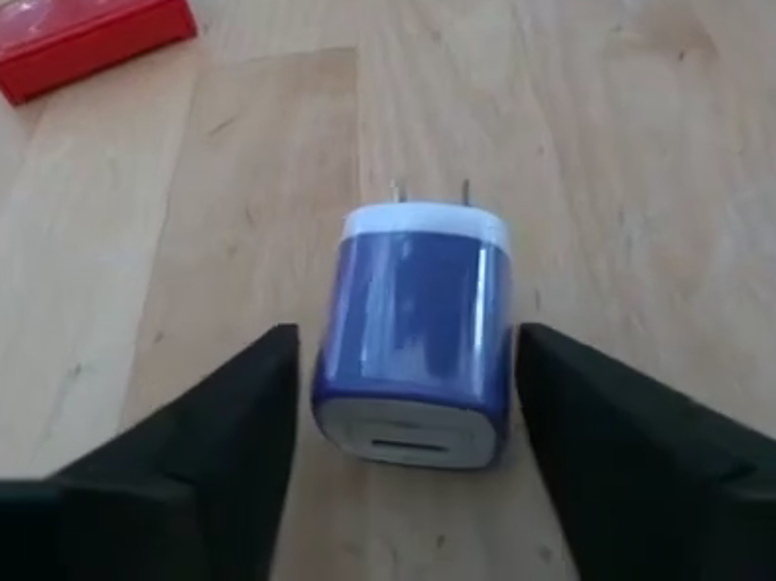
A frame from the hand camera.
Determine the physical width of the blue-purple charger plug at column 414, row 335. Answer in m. Approximately 0.027 m.
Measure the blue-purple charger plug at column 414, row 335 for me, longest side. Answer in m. Approximately 0.042 m.
